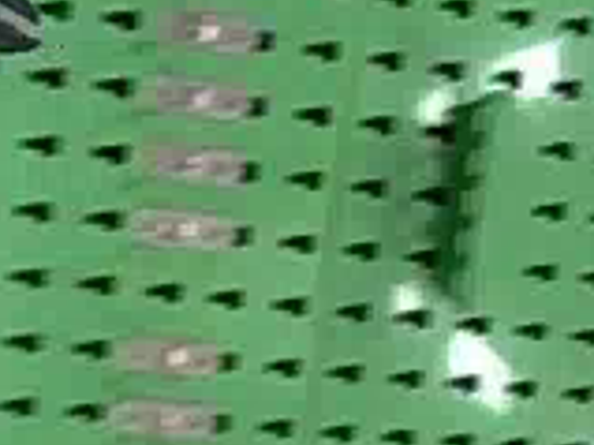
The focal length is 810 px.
Query: what depth is the surface at (140,364) at
a: 0.10 metres
b: 0.34 metres
c: 0.18 metres
d: 0.64 metres
Result: d
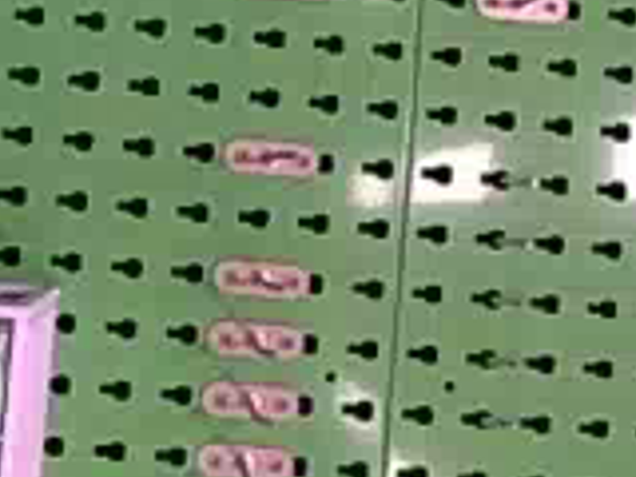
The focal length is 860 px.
Query: what depth is the surface at (459,335) at
a: 0.74 metres
b: 1.37 metres
Result: a
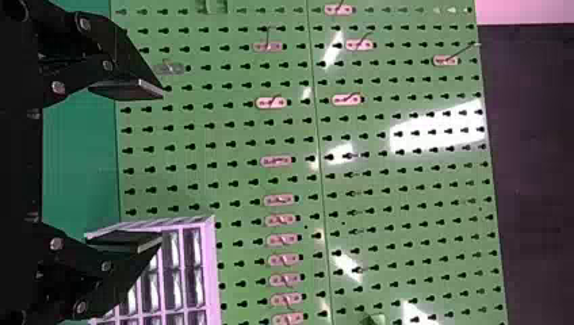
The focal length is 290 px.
Query: what depth is the surface at (183,192) at
a: 0.72 metres
b: 0.39 metres
c: 1.31 metres
d: 2.40 metres
Result: a
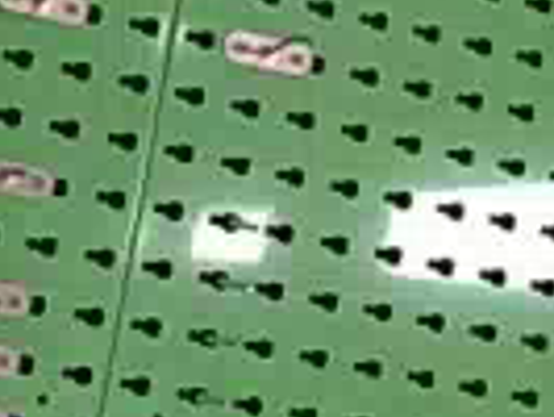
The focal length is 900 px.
Query: what depth is the surface at (326,173) at
a: 0.44 metres
b: 1.49 metres
c: 0.81 metres
d: 2.72 metres
Result: c
